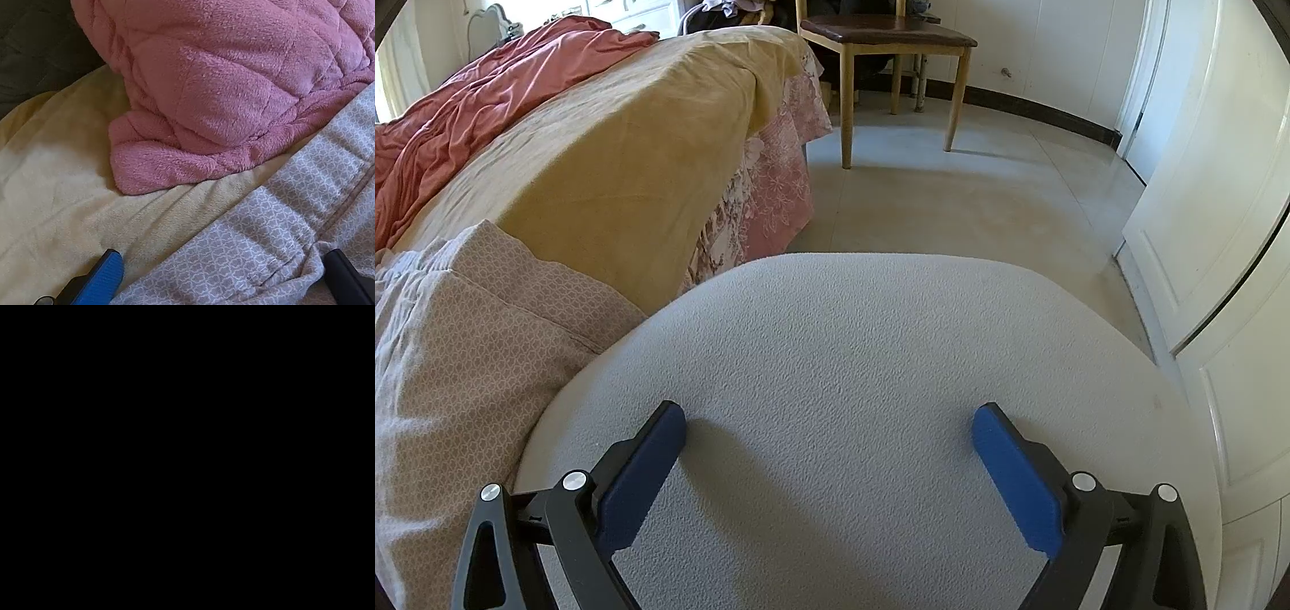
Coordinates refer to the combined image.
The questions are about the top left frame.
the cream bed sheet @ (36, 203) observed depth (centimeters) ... 13
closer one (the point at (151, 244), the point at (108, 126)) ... point at (151, 244)
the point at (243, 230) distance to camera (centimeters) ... 10
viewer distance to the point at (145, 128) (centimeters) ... 15
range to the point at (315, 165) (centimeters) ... 12
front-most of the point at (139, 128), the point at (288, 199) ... point at (288, 199)
